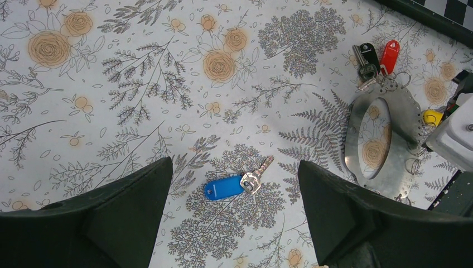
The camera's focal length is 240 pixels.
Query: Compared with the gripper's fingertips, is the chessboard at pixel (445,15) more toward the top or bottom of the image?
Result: top
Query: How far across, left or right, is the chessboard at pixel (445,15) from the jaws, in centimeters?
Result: right: 30.6 cm
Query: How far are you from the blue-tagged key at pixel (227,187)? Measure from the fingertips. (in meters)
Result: 0.130 m
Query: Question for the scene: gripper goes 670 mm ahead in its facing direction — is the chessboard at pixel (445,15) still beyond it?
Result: no
